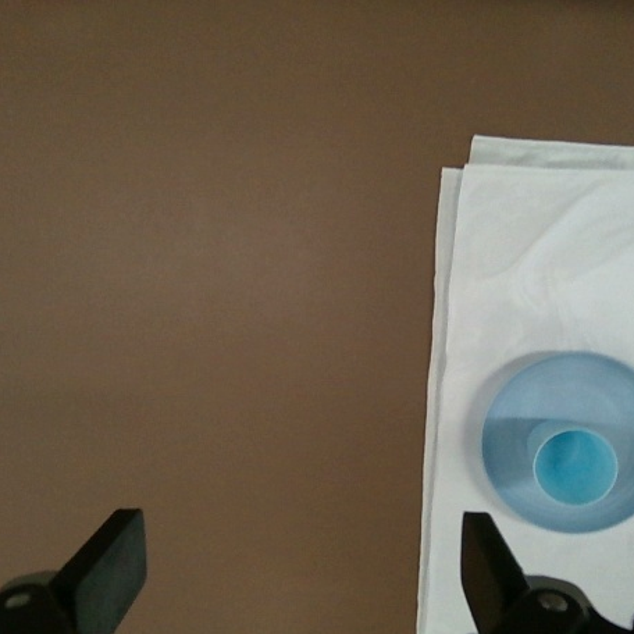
<question>Hmm, which would you say is smaller in real life, the plate at pixel (x=515, y=416) or the cup?</question>
<answer>the cup</answer>
<question>Horizontal centring check: should the plate at pixel (x=515, y=416) move left or right, with the camera held still?</question>
<answer>left</answer>
